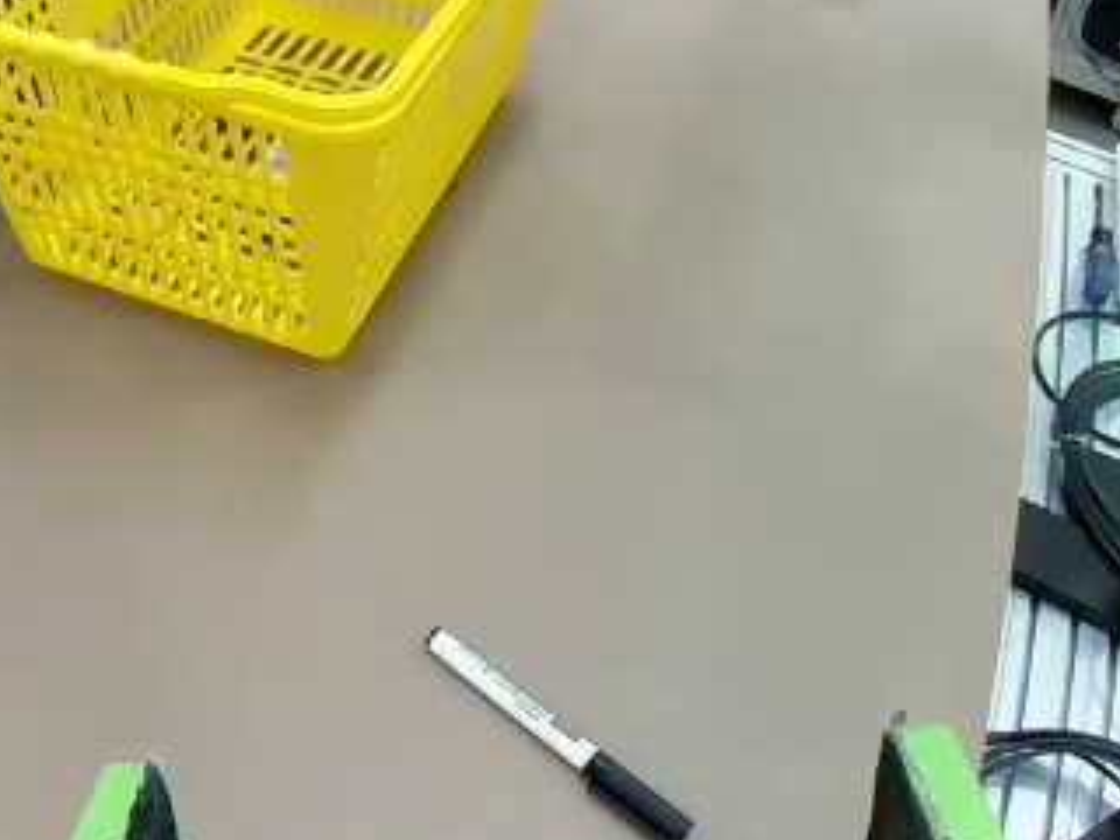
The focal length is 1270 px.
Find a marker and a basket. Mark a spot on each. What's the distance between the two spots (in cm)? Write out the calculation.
Marker: at (614, 785), depth ≈ 49.0 cm
Basket: at (218, 113), depth ≈ 48.1 cm
Gap across the image ≈ 30.9 cm
Depth gap = 49.0 - 48.1 = 0.9 cm
Distance = √(gap across the image² + depth gap²) = √(30.9² + 0.9²) = 30.9 cm
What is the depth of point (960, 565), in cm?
58.3
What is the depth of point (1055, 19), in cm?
236.4
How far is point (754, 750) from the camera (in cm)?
51.4
